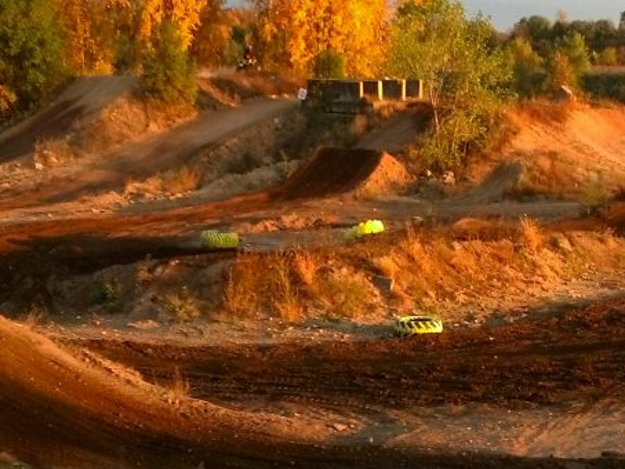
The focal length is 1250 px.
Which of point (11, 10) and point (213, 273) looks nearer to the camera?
point (213, 273)

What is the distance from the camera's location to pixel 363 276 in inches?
933

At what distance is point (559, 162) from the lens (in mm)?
37518

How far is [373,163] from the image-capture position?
122 feet

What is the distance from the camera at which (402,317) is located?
2216 cm

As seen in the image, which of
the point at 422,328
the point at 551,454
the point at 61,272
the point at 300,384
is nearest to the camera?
the point at 551,454

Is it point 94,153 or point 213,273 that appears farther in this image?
point 94,153

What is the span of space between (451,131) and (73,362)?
23.8 meters

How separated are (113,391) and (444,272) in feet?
33.6

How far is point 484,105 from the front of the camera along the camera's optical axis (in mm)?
38238

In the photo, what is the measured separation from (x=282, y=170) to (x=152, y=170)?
5.10m

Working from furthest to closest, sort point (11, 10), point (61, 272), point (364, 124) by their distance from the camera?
point (11, 10)
point (364, 124)
point (61, 272)

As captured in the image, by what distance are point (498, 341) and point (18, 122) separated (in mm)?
37710

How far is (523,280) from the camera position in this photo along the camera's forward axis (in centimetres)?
2491

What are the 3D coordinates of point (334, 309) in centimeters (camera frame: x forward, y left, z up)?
(2251, -40, -135)

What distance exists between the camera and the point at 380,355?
63.3 ft

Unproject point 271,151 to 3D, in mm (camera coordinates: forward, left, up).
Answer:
(43795, 1449, 2932)

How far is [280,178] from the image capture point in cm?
4017

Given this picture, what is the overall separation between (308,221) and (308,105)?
15.1m

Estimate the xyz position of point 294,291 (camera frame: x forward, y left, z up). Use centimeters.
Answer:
(2273, 32, -103)

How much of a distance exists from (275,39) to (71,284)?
37.7 meters

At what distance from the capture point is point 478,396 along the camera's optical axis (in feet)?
55.7

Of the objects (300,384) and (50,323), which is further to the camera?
(50,323)
